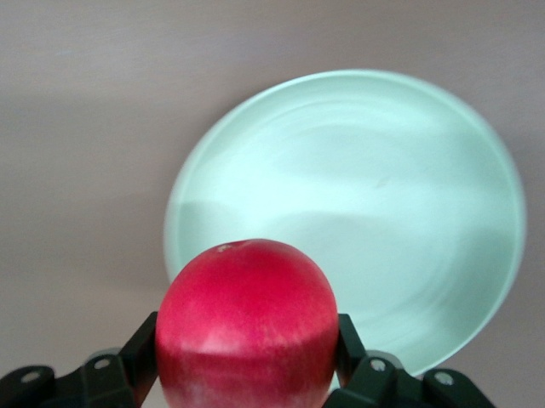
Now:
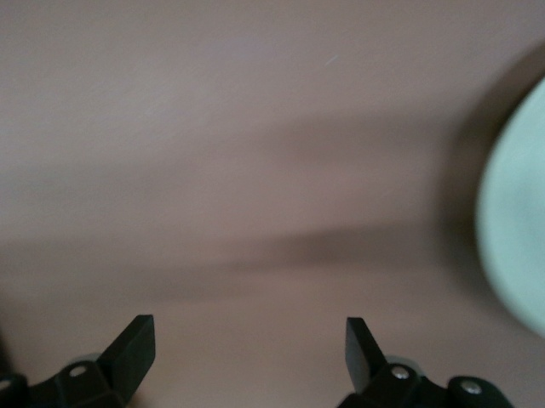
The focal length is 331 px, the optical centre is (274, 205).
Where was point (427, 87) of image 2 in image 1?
[154, 104]
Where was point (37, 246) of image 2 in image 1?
out of view
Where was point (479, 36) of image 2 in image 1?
[202, 67]
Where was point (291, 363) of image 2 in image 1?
[26, 344]
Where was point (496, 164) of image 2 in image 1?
[199, 193]
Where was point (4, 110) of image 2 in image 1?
out of view
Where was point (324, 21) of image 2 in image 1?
[56, 13]
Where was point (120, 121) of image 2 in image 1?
out of view
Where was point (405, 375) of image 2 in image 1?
on the gripper
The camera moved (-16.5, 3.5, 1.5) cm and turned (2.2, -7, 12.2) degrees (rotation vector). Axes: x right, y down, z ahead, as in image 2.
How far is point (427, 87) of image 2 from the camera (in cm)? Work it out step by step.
In image 1: (154, 104)
Lens distortion: small
Corrected for the turn = (154, 104) rotated by (-2.2, 7, -12.2) degrees = (182, 143)
Shift in x = 182 - 427 = -245 px
Pixels from centre = 182 - 274 = -92 px
Depth = (focal length * move right - pixels from centre * move ahead) / shift = (331 * (-16.5) - (-92) * 1.5) / (-245) = (-5461.5 - (-138)) / (-245) = -5323.5 / (-245) = 21.7 cm
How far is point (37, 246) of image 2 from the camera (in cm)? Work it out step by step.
In image 1: out of view, so can't triangulate
Estimated depth: about 28.0 cm
